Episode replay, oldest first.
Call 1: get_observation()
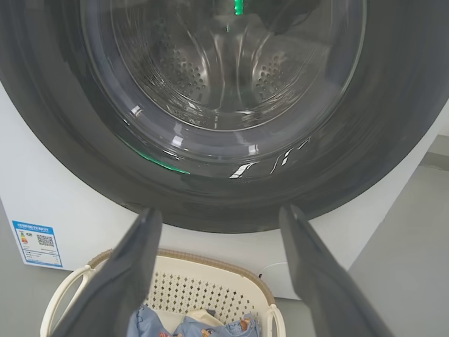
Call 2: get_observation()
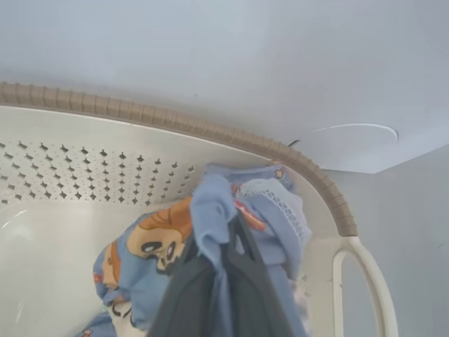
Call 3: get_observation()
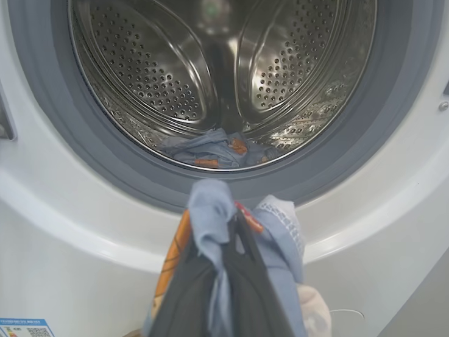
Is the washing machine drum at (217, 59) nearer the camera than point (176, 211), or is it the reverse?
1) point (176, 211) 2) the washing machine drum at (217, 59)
1

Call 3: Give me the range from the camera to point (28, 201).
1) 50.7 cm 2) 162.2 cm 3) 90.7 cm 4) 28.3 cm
4

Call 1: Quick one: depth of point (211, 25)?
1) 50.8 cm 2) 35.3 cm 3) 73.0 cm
2

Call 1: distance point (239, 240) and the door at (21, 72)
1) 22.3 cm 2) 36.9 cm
2

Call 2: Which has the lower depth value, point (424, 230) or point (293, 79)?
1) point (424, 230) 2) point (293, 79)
2

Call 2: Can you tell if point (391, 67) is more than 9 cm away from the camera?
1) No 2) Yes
2

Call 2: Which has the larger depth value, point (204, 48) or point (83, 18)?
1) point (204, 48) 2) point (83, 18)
1

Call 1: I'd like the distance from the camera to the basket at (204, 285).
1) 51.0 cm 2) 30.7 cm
1

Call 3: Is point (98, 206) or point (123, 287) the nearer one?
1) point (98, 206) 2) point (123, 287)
1

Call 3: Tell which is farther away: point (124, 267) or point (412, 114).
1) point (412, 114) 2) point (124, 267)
2

